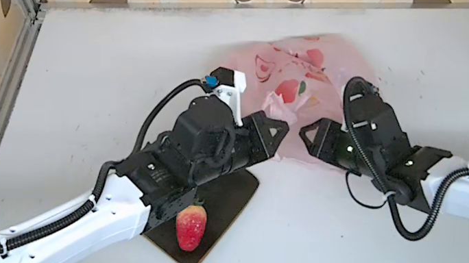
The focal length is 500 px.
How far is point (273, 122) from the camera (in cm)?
75.9
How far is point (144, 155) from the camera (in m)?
0.619
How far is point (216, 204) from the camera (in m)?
0.890
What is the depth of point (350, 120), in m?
0.699
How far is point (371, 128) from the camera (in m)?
0.685
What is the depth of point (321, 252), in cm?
87.0
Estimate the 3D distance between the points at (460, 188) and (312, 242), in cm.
35.4
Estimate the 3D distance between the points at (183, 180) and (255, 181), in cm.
32.6
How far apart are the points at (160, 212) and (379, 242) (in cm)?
47.0
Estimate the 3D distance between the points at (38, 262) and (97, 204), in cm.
8.5
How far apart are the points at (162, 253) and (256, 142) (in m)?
0.309
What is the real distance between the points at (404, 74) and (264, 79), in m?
0.330
